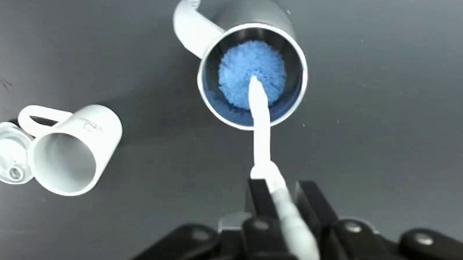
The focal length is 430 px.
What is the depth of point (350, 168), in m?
0.604
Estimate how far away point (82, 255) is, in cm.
71.3
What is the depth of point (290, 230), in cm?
14.3
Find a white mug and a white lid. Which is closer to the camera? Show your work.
White mug: at (76, 160), depth ≈ 56.4 cm
White lid: at (6, 141), depth ≈ 62.1 cm
Compare the depths: 56.4 < 62.1
Answer: white mug
